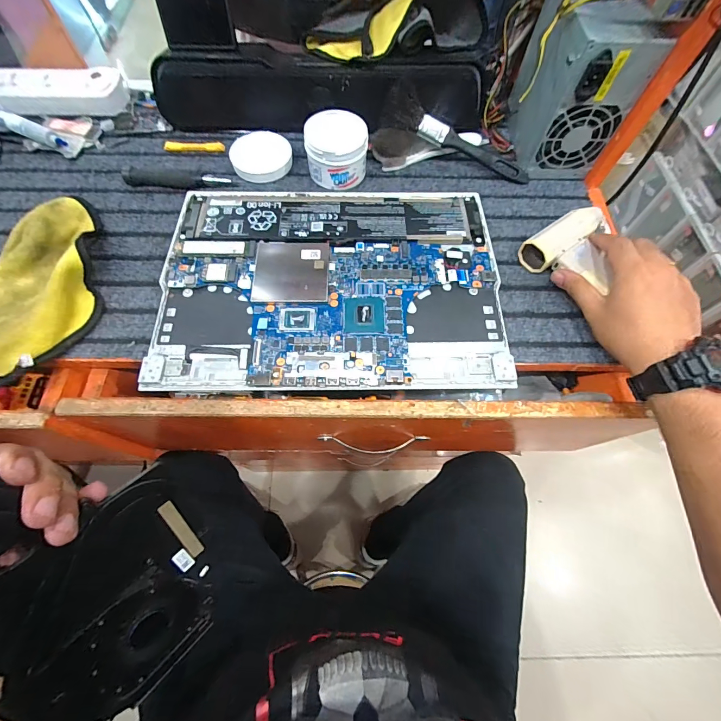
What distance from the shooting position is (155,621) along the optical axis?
0.861 feet

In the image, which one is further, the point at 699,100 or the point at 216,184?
the point at 699,100

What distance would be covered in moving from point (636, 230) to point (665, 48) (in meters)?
0.801

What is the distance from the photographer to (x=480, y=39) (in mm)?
457

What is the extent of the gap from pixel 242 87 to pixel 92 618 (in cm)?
58.0

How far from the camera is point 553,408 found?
1.139 ft

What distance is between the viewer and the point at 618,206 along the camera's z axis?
1033 mm

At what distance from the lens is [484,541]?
1.610 ft

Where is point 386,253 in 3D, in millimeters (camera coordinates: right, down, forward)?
(30, -120, 395)

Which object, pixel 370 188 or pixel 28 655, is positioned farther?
pixel 370 188

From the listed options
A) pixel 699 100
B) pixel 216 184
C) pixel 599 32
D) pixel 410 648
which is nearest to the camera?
pixel 599 32

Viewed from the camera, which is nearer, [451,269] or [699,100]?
[451,269]

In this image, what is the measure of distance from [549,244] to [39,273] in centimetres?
56.1

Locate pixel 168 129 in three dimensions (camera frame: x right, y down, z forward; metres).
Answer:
(-0.272, -0.327, 0.499)

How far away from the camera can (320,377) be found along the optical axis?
0.333 metres

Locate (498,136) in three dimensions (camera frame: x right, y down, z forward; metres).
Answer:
(0.195, -0.317, 0.497)

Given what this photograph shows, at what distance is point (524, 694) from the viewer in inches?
33.59

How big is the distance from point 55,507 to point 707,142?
122.8 centimetres

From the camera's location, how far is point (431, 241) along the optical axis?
0.401 metres

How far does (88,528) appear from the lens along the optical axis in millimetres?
218

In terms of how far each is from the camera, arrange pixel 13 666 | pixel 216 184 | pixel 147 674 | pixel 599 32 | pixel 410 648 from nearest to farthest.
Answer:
1. pixel 13 666
2. pixel 147 674
3. pixel 599 32
4. pixel 410 648
5. pixel 216 184

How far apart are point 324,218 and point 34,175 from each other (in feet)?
1.315

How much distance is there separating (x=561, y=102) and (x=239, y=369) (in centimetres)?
44.6
